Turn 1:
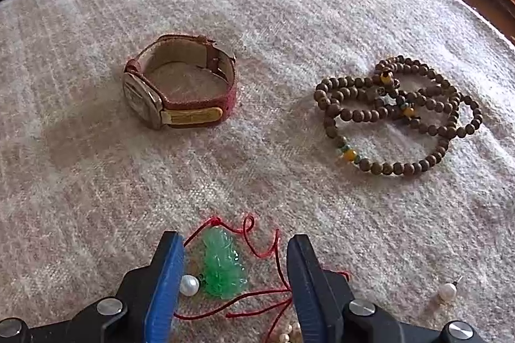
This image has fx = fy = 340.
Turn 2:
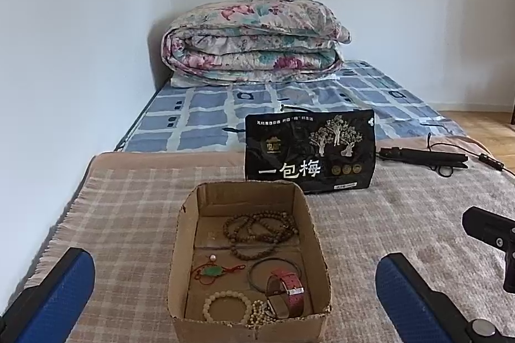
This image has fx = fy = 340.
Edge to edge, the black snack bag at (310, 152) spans 14.7 cm.
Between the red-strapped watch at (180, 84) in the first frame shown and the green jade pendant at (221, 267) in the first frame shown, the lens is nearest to the green jade pendant.
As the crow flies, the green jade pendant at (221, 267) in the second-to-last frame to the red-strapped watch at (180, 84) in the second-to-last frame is 10.2 cm.
